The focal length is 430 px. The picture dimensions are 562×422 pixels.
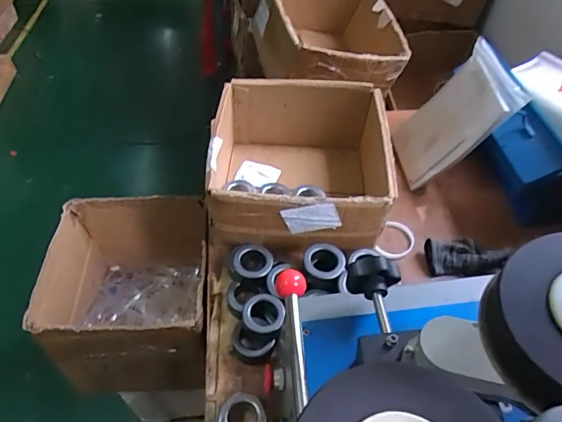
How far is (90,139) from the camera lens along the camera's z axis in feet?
6.900

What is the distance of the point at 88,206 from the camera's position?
896mm

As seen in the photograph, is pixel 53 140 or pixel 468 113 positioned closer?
pixel 468 113

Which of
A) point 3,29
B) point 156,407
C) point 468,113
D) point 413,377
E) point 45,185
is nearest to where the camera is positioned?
point 413,377

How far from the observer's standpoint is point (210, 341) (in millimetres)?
726

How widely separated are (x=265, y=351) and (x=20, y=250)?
1.792m

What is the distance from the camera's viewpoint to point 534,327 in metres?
0.292

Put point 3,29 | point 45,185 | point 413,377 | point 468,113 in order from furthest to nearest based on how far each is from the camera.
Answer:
point 3,29, point 45,185, point 468,113, point 413,377

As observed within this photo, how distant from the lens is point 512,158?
2.740 ft

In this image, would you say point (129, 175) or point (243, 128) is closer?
point (243, 128)

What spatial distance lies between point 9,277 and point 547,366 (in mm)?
2241

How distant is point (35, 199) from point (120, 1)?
1248mm

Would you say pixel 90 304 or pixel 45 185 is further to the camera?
pixel 45 185

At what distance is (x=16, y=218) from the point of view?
2003 millimetres

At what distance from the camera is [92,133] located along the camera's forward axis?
2.122 meters

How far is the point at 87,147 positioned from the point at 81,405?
51.73 inches

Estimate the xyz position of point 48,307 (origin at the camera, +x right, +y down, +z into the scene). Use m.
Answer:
(-0.428, 0.178, 0.771)

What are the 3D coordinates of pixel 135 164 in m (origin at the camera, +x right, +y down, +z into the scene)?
(-0.708, -0.227, 2.046)

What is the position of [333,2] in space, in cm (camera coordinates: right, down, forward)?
(14.0, -56.4, 116.3)

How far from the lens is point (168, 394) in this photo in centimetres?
112.4

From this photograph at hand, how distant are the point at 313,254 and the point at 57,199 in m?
1.681

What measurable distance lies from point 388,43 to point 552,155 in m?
0.552

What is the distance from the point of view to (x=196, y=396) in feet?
3.737
